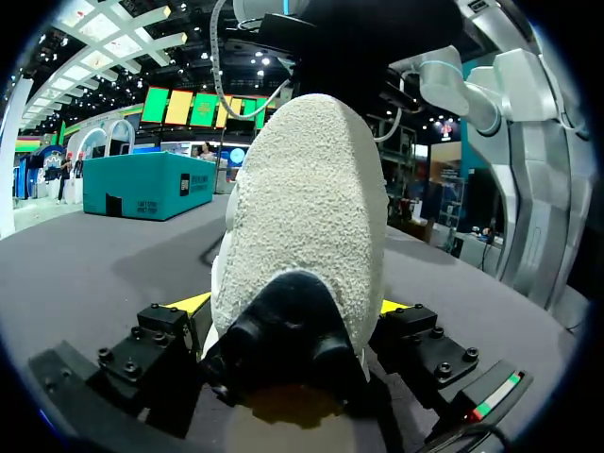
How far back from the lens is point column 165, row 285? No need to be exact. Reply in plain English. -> The camera is separated from point column 165, row 285 by 15 cm.
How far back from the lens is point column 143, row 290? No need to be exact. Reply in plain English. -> The camera is separated from point column 143, row 290 by 13 cm.
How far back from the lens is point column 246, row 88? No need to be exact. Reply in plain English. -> The camera is separated from point column 246, row 88 by 496 cm.
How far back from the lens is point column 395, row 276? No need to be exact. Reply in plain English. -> The camera is separated from point column 395, row 276 by 23 cm.
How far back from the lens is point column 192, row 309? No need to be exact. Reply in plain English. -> The camera is separated from point column 192, row 309 by 8 cm.
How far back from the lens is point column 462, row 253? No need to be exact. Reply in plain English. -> The camera is separated from point column 462, row 253 by 87 cm.
